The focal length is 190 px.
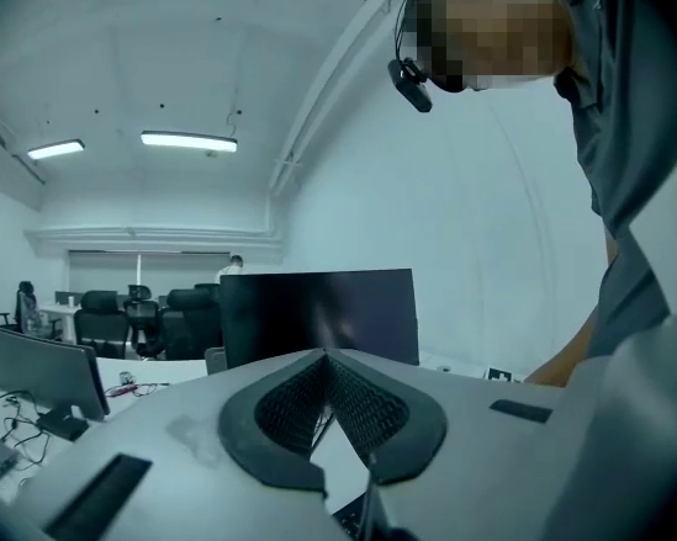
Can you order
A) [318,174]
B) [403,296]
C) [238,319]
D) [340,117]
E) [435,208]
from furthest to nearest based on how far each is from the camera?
[318,174]
[340,117]
[435,208]
[403,296]
[238,319]

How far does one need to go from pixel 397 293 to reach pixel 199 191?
137.85 inches

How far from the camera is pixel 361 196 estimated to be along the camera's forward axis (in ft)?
4.889

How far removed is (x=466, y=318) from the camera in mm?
804

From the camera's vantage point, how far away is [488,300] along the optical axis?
71.1 cm

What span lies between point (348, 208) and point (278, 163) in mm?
1339

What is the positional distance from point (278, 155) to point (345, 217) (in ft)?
6.224

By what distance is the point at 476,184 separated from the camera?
0.730 meters

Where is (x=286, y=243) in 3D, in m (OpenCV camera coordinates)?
(-0.935, -0.490, 3.245)

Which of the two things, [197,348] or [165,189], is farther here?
[165,189]

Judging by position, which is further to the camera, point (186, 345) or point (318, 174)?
point (318, 174)

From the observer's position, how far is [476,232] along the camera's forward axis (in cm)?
75.7

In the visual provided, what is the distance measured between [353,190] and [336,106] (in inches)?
51.31

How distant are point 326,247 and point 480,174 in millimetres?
1563

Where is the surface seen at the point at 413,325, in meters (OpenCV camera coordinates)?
(0.262, 0.194, 0.622)

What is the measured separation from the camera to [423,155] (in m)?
0.963

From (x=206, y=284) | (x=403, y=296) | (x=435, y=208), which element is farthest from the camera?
(x=206, y=284)

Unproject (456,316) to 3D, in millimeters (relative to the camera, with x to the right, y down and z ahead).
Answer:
(590, 230, 849)

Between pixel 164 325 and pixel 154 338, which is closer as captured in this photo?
pixel 164 325

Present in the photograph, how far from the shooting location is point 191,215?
8.066 ft

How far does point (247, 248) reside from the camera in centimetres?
309.1

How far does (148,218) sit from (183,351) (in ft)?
8.436

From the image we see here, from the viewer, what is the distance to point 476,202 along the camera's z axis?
742 mm
